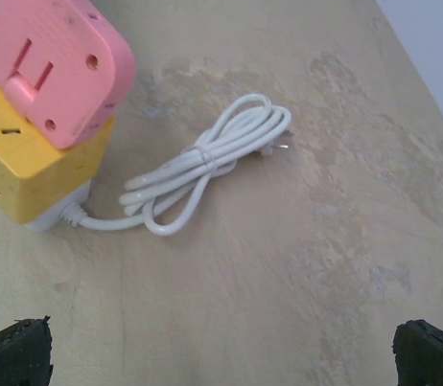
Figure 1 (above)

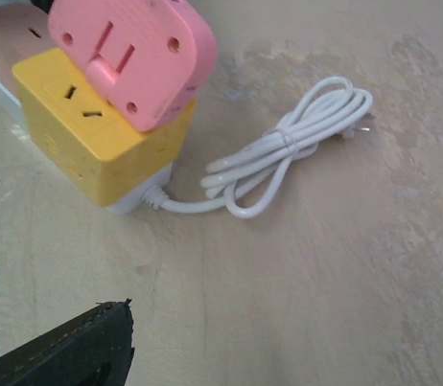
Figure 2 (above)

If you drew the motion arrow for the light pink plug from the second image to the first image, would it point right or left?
left
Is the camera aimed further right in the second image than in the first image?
no
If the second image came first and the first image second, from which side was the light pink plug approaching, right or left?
right
